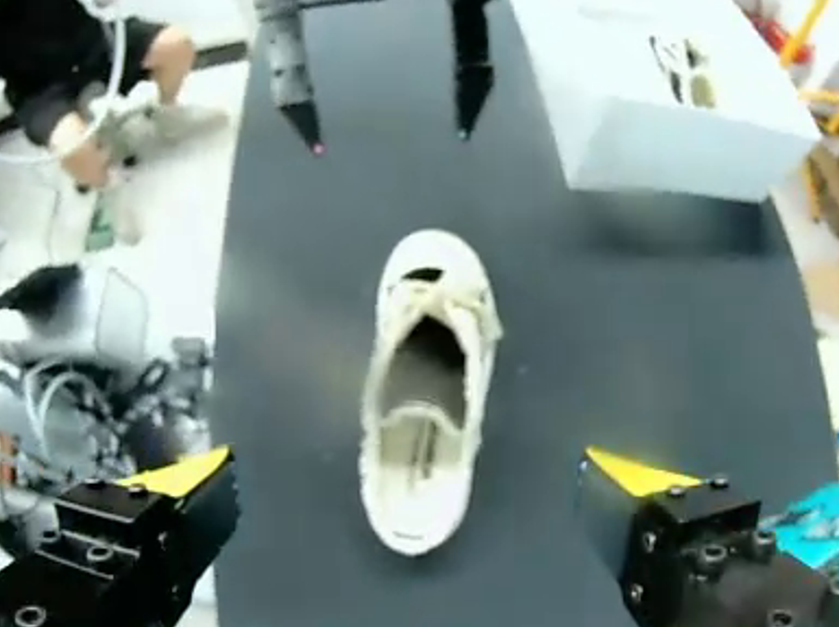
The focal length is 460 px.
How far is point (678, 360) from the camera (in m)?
0.398
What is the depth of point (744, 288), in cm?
42.6
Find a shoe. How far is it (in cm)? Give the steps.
Pixel: (421, 395)
Opposite edges: (365, 384), (484, 402)
Size in the image = sqrt((484 - 365)^2 + (402 - 384)^2) = 120 px
True size ≈ 8.1 cm
Depth = focal length * true size / size in the image = 460 * 8.1 / 120 = 31.1 cm
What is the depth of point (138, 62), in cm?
102.1
